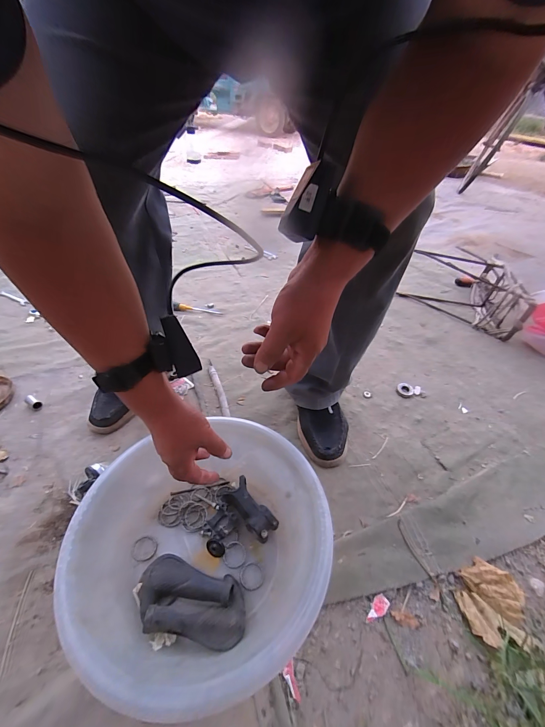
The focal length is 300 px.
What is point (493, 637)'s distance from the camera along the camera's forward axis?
15.83 inches

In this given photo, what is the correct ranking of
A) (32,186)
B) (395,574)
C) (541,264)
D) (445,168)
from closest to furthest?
(32,186) < (445,168) < (395,574) < (541,264)

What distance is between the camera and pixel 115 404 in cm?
61.6

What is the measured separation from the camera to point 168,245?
514 mm

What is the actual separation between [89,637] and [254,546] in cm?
22.5

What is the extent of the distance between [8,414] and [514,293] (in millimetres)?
1340

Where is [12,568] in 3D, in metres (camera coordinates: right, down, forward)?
(-0.388, 0.306, 0.447)

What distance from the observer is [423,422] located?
0.689 m

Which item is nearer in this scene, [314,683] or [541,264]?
[314,683]

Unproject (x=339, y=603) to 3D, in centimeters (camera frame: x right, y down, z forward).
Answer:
(9.9, 35.3, 44.2)

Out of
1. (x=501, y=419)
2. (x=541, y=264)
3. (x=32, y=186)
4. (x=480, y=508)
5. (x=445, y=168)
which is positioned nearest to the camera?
(x=32, y=186)

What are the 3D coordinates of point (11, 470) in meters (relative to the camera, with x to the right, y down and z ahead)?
(-0.471, 0.192, 0.541)

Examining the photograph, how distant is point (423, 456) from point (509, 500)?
156 millimetres

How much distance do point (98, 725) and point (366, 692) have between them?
31.5 cm

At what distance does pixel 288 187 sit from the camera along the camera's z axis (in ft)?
6.479

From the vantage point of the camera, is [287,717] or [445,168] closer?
[445,168]

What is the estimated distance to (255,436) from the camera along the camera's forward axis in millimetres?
530

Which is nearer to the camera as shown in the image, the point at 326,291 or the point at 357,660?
the point at 326,291

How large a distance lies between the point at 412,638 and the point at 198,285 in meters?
1.094

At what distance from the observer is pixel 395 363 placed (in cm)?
83.9

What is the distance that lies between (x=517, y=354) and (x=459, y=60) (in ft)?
2.908

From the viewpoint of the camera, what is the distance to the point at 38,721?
1.119 feet

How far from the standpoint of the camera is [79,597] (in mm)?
346
